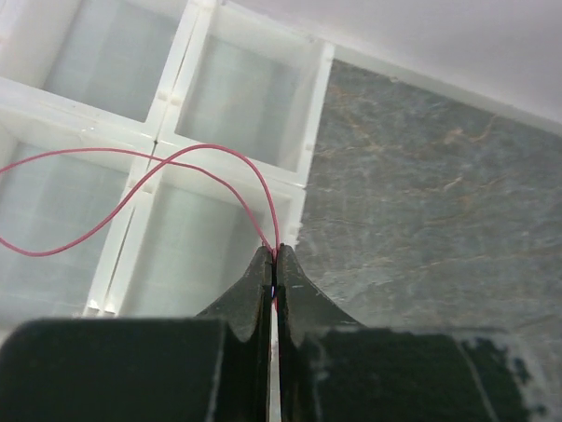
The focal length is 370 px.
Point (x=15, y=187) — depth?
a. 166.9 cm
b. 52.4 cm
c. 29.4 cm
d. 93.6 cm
c. 29.4 cm

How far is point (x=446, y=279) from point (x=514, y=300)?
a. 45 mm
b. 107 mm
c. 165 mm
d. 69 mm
b. 107 mm

